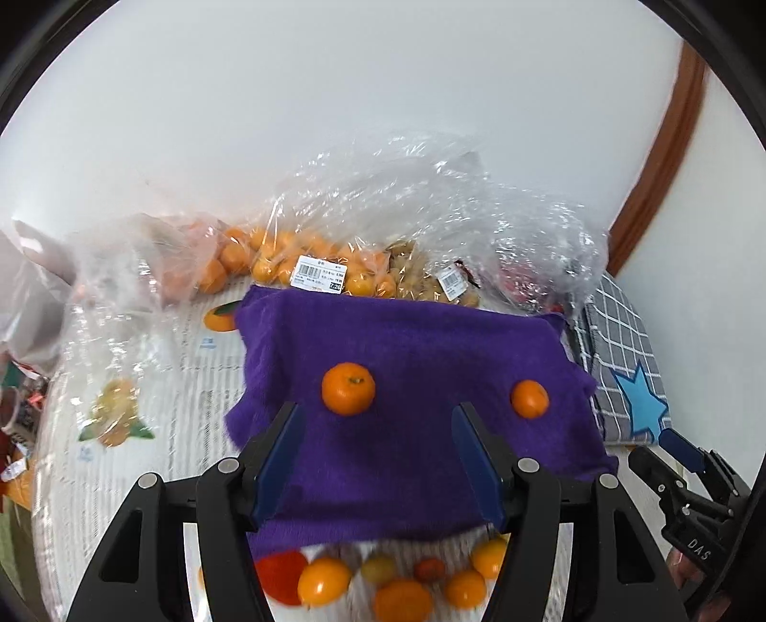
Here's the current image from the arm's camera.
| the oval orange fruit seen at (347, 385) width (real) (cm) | 4 |
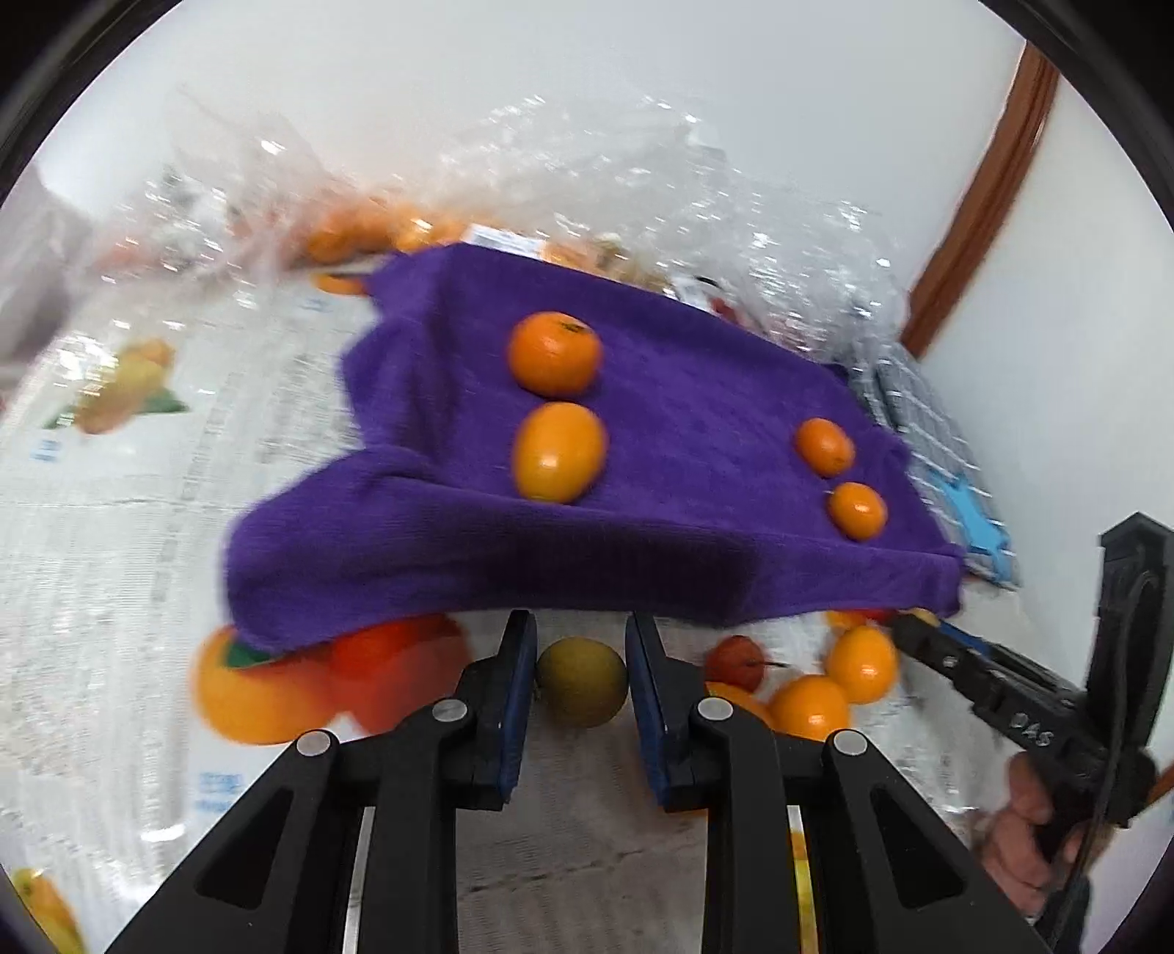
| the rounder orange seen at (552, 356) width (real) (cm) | 4 |
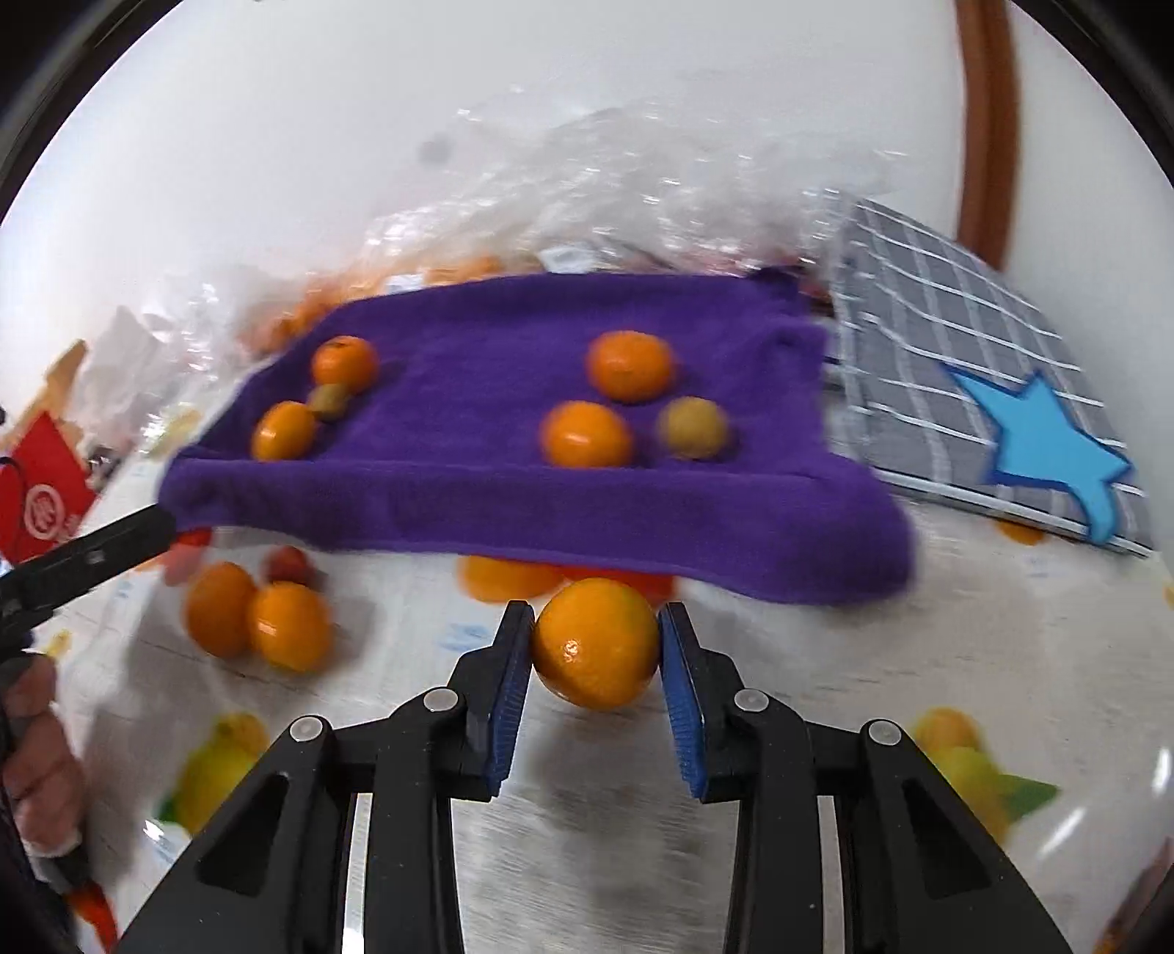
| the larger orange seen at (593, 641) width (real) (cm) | 3 |
